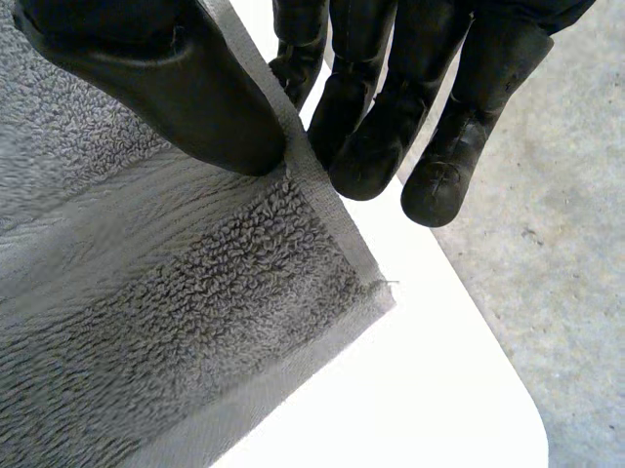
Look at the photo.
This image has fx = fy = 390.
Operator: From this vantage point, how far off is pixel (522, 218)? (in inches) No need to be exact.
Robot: about 19 inches
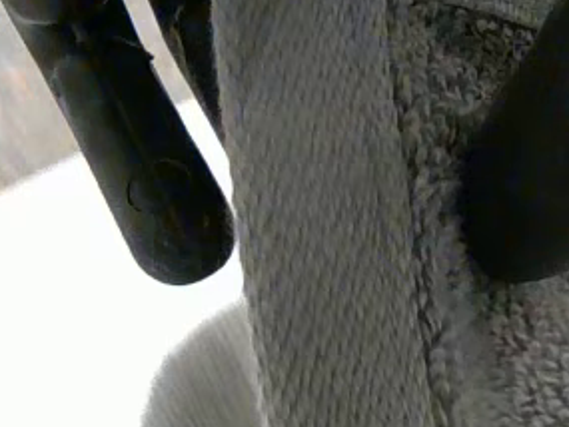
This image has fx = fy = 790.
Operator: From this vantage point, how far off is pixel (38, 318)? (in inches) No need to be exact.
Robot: about 16 inches
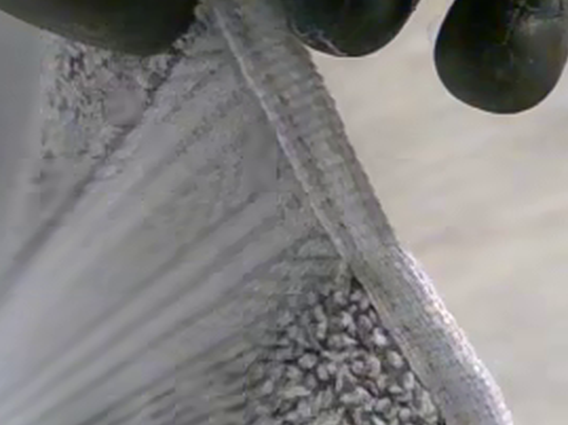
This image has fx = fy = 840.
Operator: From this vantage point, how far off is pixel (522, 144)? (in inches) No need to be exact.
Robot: about 21 inches
